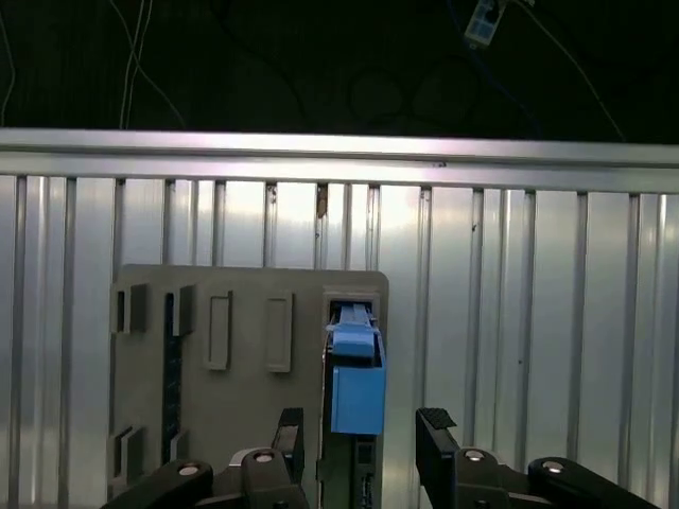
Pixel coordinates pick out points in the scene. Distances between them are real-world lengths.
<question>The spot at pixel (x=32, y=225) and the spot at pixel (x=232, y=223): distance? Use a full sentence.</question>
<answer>Taking depth into account, the spot at pixel (x=32, y=225) and the spot at pixel (x=232, y=223) are 6.4 inches apart.</answer>
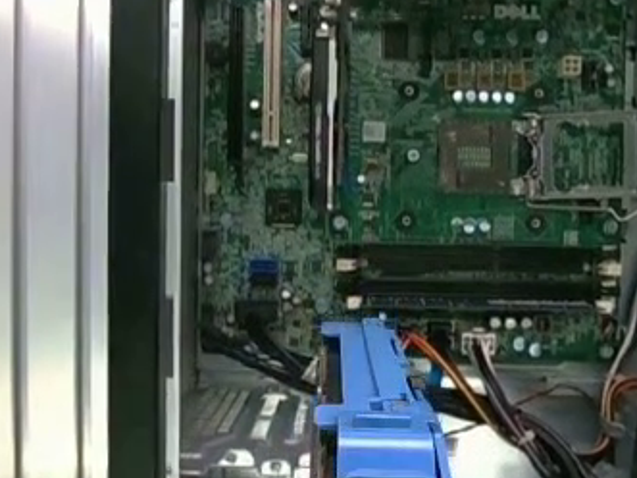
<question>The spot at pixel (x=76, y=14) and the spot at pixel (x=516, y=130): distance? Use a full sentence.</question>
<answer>Taking depth into account, the spot at pixel (x=76, y=14) and the spot at pixel (x=516, y=130) are 10.8 inches apart.</answer>
